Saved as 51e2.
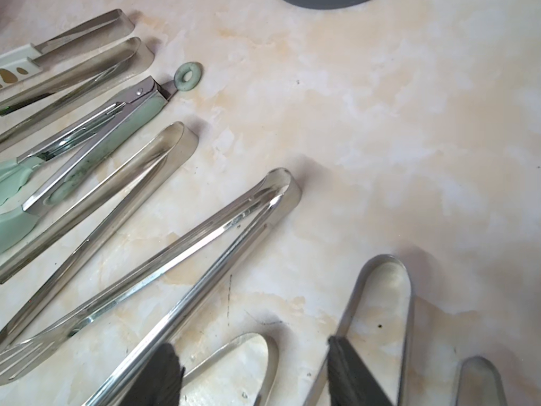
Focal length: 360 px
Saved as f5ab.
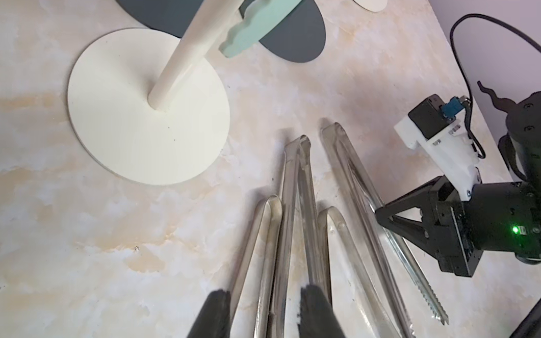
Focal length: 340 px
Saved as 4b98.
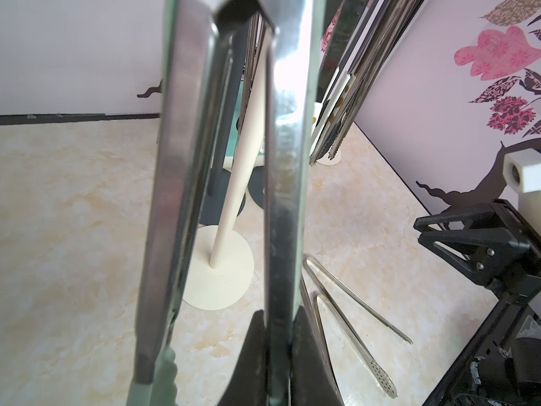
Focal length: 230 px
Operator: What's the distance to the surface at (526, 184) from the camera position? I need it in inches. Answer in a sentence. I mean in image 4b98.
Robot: By my estimate, the surface at (526, 184) is 8.1 inches from the camera.
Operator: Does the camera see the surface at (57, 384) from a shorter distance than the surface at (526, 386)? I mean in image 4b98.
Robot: Yes
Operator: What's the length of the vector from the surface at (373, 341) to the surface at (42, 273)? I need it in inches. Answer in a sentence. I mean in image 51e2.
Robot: The vector from the surface at (373, 341) to the surface at (42, 273) has a length of 9.5 inches.
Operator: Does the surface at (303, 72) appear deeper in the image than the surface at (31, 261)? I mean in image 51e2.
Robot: No
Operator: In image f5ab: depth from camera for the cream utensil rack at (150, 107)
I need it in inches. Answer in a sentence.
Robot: Relative to the camera, the cream utensil rack at (150, 107) sits at a depth of 11.3 inches.
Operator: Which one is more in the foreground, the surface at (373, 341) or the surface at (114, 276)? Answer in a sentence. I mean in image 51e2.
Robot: Of the surface at (373, 341) and the surface at (114, 276), the one in front from the camera's view is the surface at (373, 341).
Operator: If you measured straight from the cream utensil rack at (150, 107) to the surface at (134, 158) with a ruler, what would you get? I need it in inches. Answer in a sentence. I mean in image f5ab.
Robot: The distance separating the cream utensil rack at (150, 107) and the surface at (134, 158) is roughly 1.8 inches.
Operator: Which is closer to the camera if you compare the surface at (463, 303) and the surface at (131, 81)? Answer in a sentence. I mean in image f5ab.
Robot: Depth-wise, of the surface at (463, 303) and the surface at (131, 81), the nearer is the surface at (131, 81).
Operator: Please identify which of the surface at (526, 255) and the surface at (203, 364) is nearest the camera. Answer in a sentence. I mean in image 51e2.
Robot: Checking the surface at (526, 255) against the surface at (203, 364), the one with less depth is the surface at (526, 255).
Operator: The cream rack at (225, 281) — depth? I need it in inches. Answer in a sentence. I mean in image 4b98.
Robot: The distance between the lens and the cream rack at (225, 281) is 15.3 inches.
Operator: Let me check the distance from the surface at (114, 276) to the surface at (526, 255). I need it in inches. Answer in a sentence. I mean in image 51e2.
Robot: Taking depth into account, the surface at (114, 276) and the surface at (526, 255) are 9.4 inches apart.
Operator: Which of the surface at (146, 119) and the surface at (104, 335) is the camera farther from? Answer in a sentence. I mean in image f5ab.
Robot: As for the surface at (146, 119) and the surface at (104, 335), the farther away is the surface at (146, 119).
